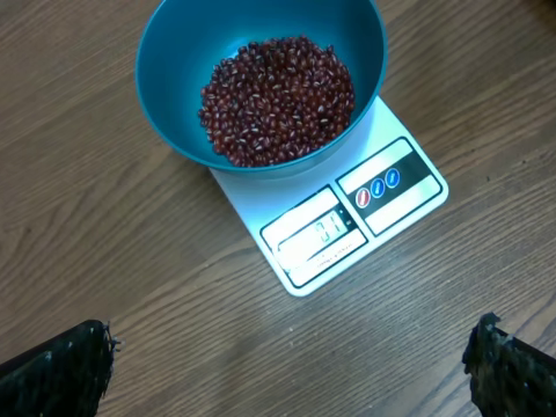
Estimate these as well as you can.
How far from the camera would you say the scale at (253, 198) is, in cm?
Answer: Approx. 30.7 cm
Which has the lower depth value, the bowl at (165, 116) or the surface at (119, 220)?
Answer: The bowl at (165, 116)
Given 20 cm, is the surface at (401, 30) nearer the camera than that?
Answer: Nope
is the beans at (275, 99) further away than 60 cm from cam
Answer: Nope
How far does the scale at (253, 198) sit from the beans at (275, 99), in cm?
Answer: Approx. 8.0 cm
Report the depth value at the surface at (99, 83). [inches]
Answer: Approx. 15.3 in
